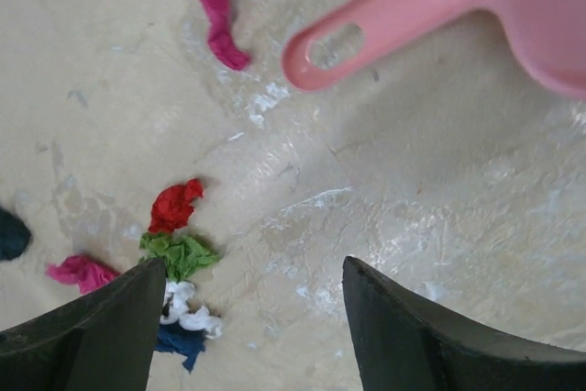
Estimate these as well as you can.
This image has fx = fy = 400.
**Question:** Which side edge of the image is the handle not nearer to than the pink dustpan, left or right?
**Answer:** right

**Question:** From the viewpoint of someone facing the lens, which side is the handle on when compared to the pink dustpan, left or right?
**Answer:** right

